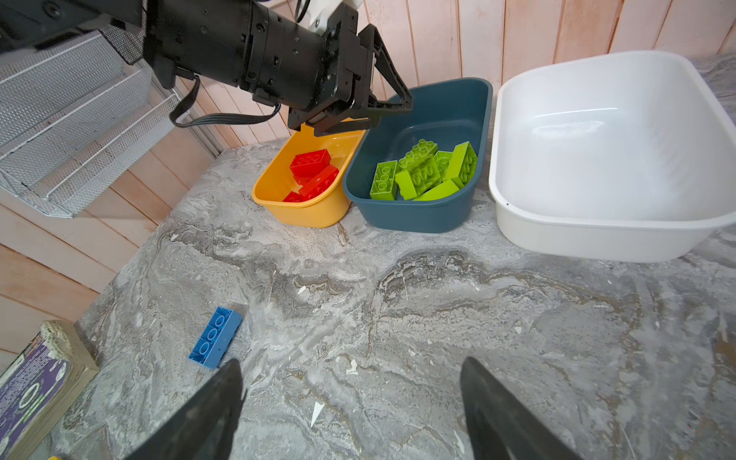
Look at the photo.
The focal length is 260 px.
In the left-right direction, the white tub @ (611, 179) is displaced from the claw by 11.1 inches right.
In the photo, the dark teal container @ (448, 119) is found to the right of the gripper.
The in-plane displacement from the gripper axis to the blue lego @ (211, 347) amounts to 7.0 inches left and 7.1 inches down.
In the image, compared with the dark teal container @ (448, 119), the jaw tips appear lower.
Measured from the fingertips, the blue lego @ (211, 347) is 11.8 inches away.
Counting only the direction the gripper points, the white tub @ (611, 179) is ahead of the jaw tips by 8.3 inches.
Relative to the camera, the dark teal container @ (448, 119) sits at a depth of 17.3 inches.
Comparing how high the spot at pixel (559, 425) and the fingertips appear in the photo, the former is lower.
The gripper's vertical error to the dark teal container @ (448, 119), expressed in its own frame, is 1.8 inches up.
